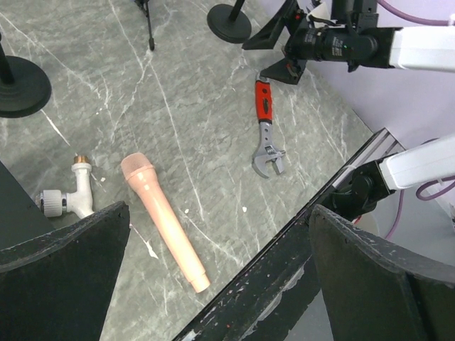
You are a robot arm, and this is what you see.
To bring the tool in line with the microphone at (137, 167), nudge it left.
